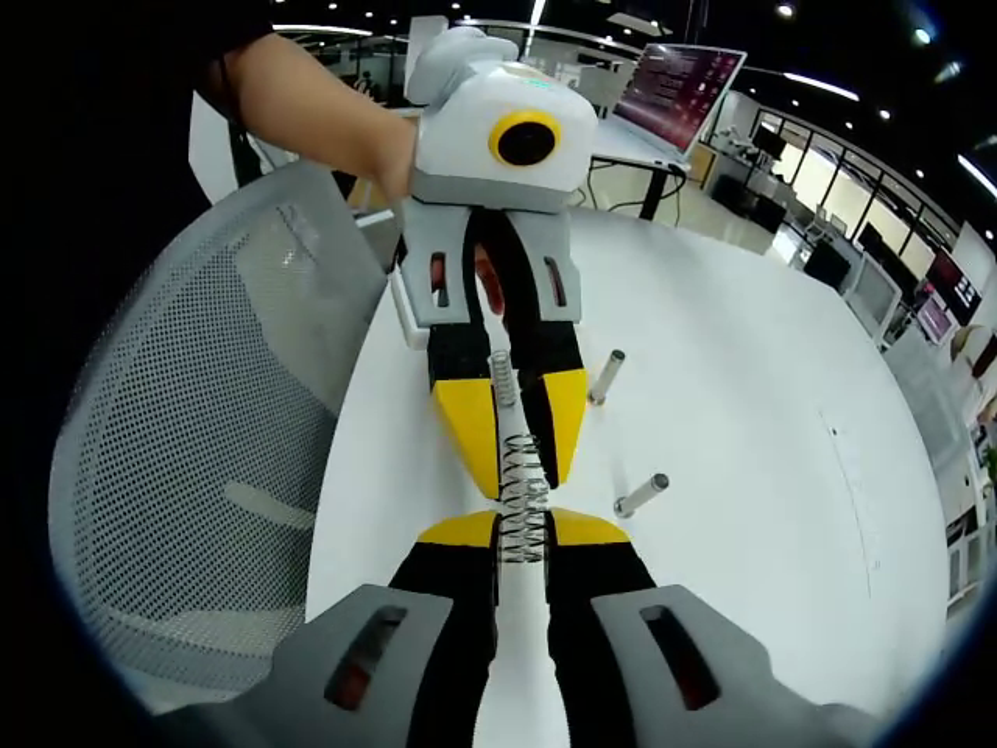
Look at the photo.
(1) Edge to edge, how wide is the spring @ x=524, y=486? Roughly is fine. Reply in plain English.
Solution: I'd estimate 2 cm.
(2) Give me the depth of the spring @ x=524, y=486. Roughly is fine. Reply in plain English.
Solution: Somewhere near 12 cm.
